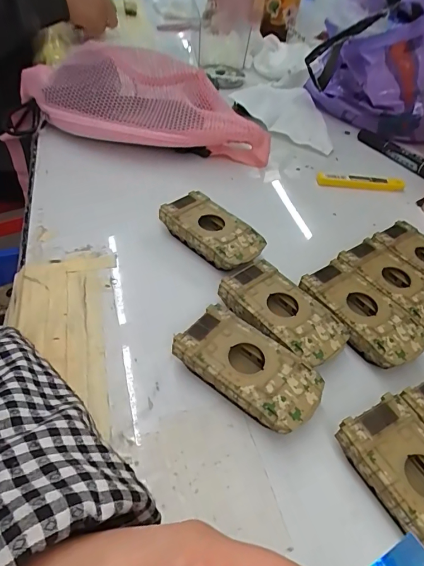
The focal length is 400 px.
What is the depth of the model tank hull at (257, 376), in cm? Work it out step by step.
Edges: (191, 325), (311, 416)
Real size ≈ 10.2 cm
Size in the image = sqrt((311 - 191)^2 + (416 - 325)^2) = 151 px
Depth = focal length * real size / size in the image = 400 * 10.2 / 151 = 27.0 cm
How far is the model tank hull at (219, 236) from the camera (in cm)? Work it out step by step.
Edges: (170, 202), (251, 261)
Real size ≈ 9.2 cm
Size in the image = sqrt((251 - 170)^2 + (261 - 202)^2) = 100 px
Depth = focal length * real size / size in the image = 400 * 9.2 / 100 = 36.8 cm
